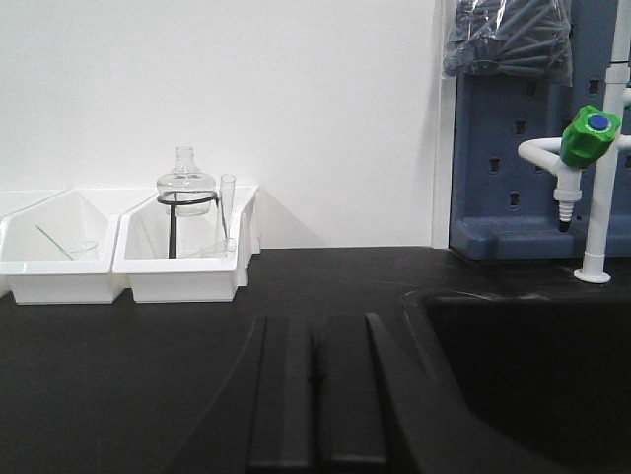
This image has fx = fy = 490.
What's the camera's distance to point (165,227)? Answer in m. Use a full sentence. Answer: The z-distance from the camera to point (165,227) is 0.743 m.
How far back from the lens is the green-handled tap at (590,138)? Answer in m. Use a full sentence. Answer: The z-distance from the camera to the green-handled tap at (590,138) is 0.461 m.
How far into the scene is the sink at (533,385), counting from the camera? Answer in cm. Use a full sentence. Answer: From the viewpoint of this photo, the sink at (533,385) is 56.4 cm away.
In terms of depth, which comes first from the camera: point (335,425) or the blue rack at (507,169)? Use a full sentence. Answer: In the depth comparison of point (335,425) and the blue rack at (507,169), the closer one is point (335,425).
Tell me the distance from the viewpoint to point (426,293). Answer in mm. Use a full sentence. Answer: In this image, the depth of point (426,293) is roughly 643 mm.
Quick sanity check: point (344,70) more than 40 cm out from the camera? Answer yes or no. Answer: Yes
